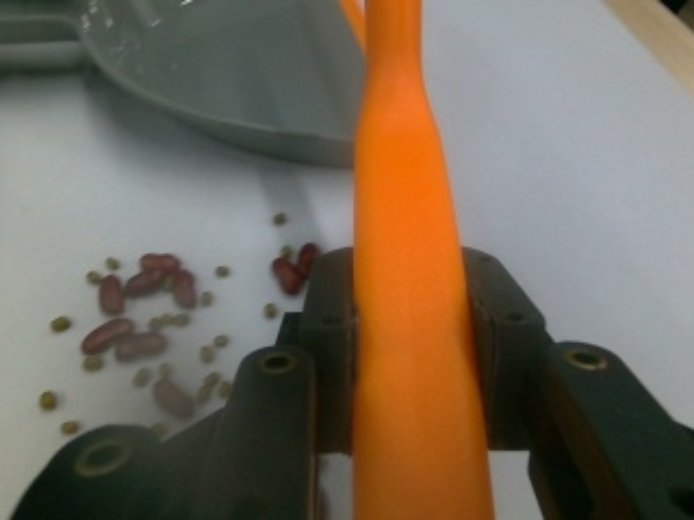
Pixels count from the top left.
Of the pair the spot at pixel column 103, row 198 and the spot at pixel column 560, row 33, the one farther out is the spot at pixel column 560, row 33.
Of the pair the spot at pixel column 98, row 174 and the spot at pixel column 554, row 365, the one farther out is the spot at pixel column 98, row 174.
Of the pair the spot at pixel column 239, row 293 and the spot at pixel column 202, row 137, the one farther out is the spot at pixel column 202, row 137.
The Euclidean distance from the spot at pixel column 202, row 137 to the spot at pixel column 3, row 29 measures 9.1 cm.
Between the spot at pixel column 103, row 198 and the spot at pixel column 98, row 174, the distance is 1.4 cm.
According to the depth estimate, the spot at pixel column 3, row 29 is 20.2 cm from the camera.
